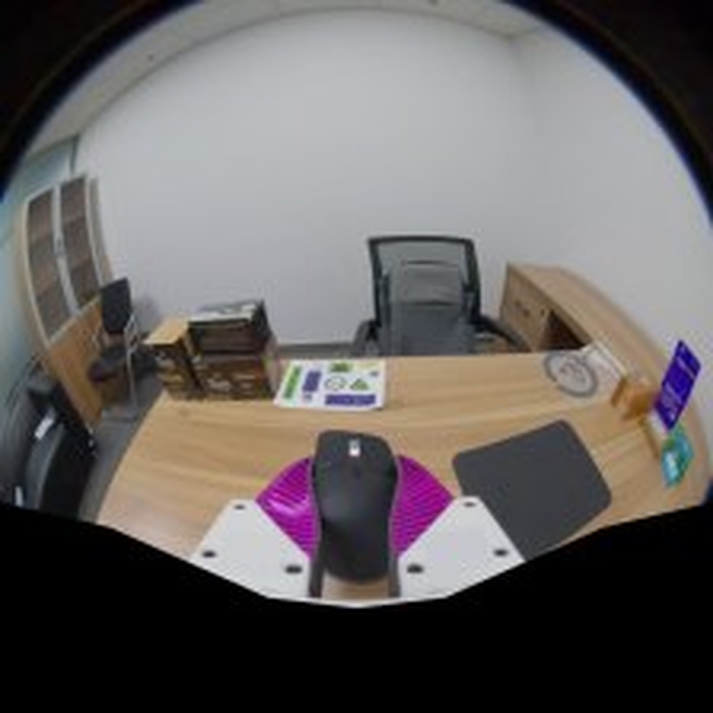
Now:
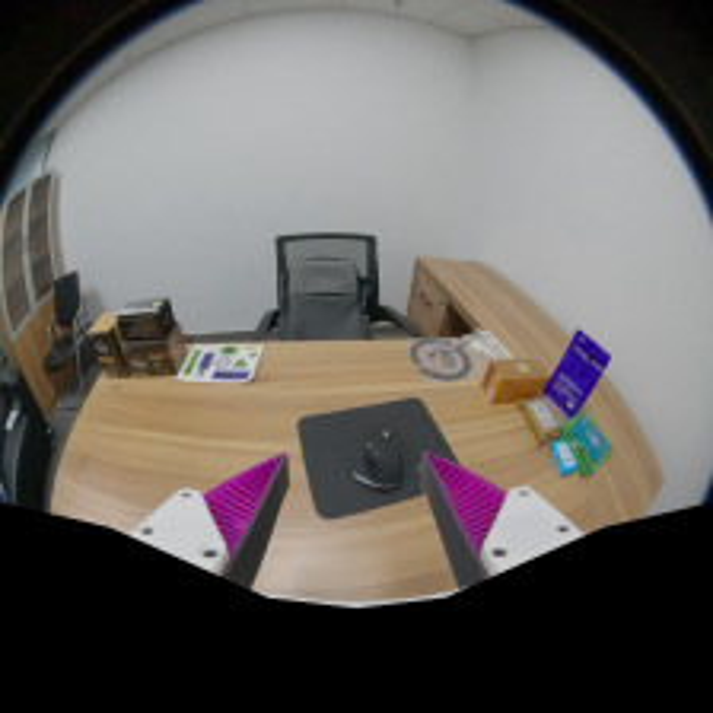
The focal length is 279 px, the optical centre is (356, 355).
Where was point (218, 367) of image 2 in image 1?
[330, 390]
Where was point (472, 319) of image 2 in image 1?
[581, 330]
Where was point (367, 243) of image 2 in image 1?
[465, 247]
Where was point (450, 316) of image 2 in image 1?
[552, 326]
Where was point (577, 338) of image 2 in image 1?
[679, 349]
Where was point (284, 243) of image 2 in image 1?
[377, 246]
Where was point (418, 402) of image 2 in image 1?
[566, 425]
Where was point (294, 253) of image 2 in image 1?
[389, 256]
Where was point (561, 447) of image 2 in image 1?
[669, 457]
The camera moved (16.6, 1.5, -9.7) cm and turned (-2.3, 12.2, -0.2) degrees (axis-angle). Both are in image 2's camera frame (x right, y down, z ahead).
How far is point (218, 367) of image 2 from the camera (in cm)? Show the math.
Match in image 1: (330, 390)
Lens distortion: too large to triangulate
Estimated depth ≈ 59.4 cm
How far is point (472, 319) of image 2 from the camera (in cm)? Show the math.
Match in image 1: (581, 330)
Lens distortion: too large to triangulate
Estimated depth ≈ 89.8 cm
